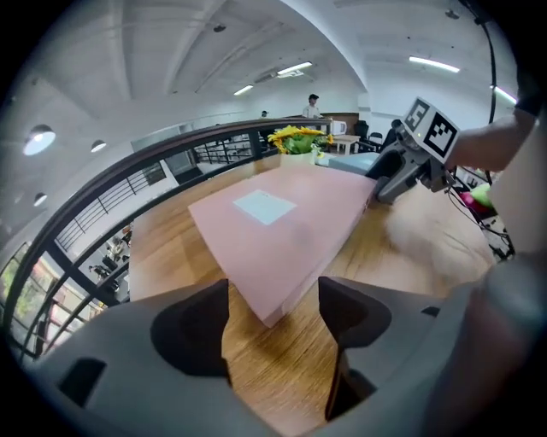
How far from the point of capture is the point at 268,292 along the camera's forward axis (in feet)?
0.30

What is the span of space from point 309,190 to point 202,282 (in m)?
0.22

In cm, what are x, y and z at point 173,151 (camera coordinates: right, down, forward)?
(-45.2, -29.4, 45.0)

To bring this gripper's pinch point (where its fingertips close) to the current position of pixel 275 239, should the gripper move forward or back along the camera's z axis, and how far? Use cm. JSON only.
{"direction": "forward", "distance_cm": 2.4}

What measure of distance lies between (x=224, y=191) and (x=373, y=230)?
29.4 cm

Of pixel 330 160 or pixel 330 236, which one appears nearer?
pixel 330 236

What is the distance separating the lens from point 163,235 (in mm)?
253

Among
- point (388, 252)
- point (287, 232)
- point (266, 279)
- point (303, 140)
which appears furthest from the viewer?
point (303, 140)

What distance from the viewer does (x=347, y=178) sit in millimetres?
245

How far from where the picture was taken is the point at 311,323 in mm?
112

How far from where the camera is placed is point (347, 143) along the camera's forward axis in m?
1.49

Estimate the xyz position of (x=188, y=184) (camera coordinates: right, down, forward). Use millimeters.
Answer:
(-437, -166, 575)

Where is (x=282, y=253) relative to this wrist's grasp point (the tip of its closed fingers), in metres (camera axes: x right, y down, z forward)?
(-0.001, -0.020, 0.009)

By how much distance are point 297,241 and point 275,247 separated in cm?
2.4

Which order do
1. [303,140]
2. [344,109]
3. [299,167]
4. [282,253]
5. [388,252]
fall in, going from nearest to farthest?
[282,253] < [388,252] < [299,167] < [303,140] < [344,109]

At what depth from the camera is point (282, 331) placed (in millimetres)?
109

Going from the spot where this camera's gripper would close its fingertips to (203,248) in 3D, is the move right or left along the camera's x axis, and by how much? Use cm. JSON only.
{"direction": "left", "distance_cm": 13.6}

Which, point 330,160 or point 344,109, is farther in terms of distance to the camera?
point 344,109

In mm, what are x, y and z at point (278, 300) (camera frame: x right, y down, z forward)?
(3, 61, 85)

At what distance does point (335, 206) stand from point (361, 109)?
212.22 inches

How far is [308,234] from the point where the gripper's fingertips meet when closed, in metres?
0.05

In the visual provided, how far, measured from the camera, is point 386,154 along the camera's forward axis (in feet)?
0.66

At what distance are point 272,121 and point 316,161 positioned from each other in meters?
0.53

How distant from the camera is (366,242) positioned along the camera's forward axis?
18.5cm

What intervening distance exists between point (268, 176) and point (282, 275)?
23.5 centimetres

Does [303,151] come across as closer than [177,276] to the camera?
No

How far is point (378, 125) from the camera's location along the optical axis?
10.134 feet
